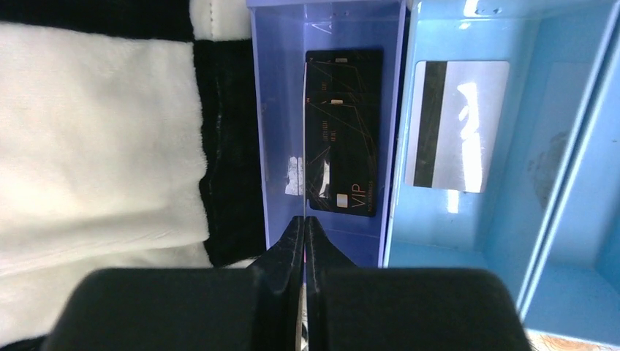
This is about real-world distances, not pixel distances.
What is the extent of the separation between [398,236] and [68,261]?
0.687ft

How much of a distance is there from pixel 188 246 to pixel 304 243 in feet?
0.362

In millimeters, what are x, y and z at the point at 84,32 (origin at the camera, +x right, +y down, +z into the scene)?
(-83, -54, 114)

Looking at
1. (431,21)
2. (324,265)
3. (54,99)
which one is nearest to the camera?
(324,265)

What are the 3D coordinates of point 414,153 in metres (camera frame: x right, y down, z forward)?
(0.073, -0.018, 0.222)

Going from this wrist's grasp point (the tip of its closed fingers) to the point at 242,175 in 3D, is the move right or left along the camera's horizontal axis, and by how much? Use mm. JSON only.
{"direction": "left", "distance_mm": 40}

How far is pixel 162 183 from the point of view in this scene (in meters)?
0.157

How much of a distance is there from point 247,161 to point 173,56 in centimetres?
7.2

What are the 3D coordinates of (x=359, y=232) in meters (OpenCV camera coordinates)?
(0.038, 0.043, 0.252)

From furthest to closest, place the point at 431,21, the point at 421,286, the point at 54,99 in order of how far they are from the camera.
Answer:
1. the point at 431,21
2. the point at 54,99
3. the point at 421,286

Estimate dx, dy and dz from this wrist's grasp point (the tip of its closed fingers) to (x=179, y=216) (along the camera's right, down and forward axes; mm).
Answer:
(-71, 2, 25)

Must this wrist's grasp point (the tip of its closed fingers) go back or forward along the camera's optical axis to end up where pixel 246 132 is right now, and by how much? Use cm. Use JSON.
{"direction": "forward", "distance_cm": 3.3}

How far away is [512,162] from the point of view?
0.195 metres

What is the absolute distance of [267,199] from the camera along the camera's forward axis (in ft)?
0.620

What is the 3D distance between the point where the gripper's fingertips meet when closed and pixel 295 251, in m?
0.053

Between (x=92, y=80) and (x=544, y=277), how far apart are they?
10.82 inches

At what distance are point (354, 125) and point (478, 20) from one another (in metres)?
0.096

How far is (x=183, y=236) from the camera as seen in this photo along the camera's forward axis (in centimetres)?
17.9

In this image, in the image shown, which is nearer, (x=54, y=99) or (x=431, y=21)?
(x=54, y=99)

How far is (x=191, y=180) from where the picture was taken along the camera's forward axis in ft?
0.560

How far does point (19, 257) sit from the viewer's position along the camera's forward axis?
0.431 ft

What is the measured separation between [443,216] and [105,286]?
0.234 metres

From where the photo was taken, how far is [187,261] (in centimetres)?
19.1

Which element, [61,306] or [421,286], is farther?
[61,306]

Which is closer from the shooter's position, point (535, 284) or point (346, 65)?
point (535, 284)

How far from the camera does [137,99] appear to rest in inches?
5.31

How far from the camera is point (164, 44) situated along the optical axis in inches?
5.35
